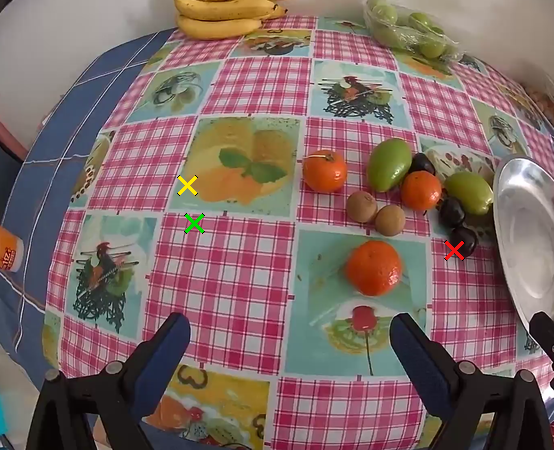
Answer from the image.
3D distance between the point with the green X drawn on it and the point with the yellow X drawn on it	43 millimetres
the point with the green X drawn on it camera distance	215 millimetres
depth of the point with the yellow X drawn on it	231 millimetres
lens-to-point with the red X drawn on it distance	183 millimetres
